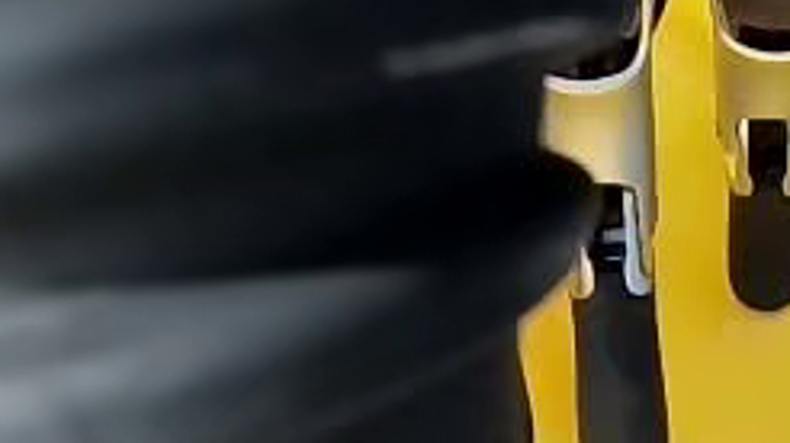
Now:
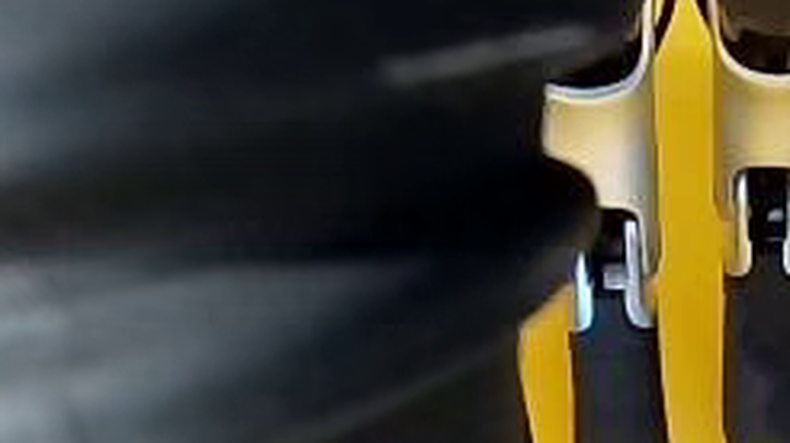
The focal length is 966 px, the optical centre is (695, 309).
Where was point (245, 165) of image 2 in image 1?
on the gripper
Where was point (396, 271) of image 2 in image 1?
on the gripper
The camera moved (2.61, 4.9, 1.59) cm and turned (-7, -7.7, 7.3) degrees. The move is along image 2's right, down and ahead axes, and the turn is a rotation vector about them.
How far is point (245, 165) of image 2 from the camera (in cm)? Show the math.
In image 1: it moves with the camera, so can't triangulate
Depth by eye ≈ 4.4 cm
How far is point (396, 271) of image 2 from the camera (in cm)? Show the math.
In image 1: it moves with the camera, so can't triangulate
Depth by eye ≈ 5.0 cm
